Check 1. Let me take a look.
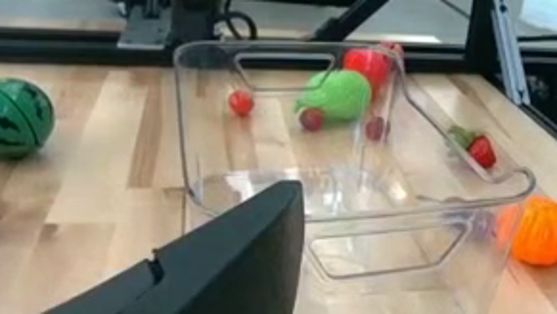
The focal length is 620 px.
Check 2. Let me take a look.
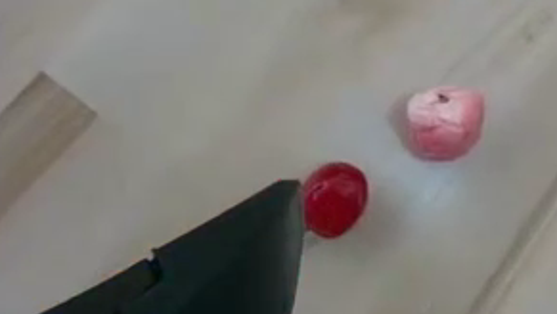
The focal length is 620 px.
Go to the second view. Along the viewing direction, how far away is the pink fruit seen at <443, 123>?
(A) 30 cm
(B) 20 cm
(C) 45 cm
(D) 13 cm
(B) 20 cm
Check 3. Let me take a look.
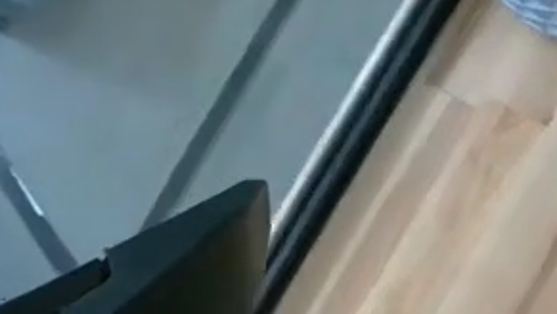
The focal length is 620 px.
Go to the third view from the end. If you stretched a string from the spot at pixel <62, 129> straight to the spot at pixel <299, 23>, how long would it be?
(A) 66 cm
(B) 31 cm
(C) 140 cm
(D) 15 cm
(B) 31 cm
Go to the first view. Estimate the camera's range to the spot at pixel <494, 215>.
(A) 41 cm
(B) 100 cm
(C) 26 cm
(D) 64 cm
(C) 26 cm
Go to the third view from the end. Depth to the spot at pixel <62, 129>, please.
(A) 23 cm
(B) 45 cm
(B) 45 cm
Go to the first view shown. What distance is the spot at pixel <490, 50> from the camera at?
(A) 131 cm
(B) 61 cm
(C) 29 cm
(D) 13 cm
(B) 61 cm
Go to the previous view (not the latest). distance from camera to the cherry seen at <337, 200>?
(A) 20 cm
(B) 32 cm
(A) 20 cm
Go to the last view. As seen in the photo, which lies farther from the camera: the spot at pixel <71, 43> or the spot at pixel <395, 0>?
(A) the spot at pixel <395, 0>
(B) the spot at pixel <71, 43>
(B) the spot at pixel <71, 43>
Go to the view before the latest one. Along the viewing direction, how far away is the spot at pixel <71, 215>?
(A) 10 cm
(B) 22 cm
(B) 22 cm
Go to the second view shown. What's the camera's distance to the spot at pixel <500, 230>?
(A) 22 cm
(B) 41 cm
(A) 22 cm
